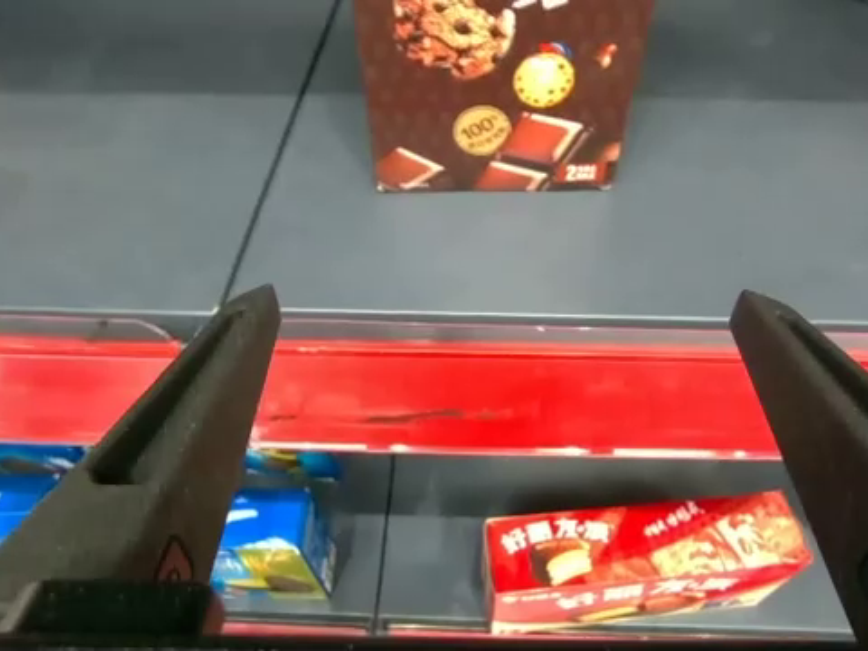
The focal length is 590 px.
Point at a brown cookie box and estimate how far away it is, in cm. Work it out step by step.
Location: (443, 47)
Edges: (367, 95), (632, 95)
Apparent size = 632 - 367 = 265 px
Actual size ~ 8.9 cm
Depth = focal length * actual size / apparent size = 590 * 8.9 / 265 = 19.8 cm
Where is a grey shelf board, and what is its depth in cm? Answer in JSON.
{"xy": [821, 188], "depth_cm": 23.2}
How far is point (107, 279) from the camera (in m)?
0.206
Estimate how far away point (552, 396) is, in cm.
19.3
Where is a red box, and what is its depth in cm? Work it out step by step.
Location: (592, 566)
Edges: (487, 577), (806, 547)
Apparent size = sqrt((806 - 487)**2 + (577 - 547)**2) = 320 px
Actual size ~ 23.9 cm
Depth = focal length * actual size / apparent size = 590 * 23.9 / 320 = 44.1 cm
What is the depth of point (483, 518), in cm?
56.9
